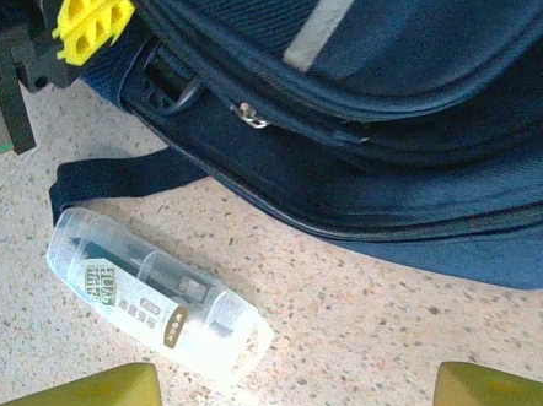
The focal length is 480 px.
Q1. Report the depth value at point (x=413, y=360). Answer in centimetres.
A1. 20.6 centimetres

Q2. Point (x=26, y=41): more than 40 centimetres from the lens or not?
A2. no

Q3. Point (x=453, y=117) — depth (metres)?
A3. 0.162 metres

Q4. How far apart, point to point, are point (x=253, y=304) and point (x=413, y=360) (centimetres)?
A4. 8.0 centimetres

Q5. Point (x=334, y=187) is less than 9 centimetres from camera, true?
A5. no

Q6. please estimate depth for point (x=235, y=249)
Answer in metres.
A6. 0.247 metres

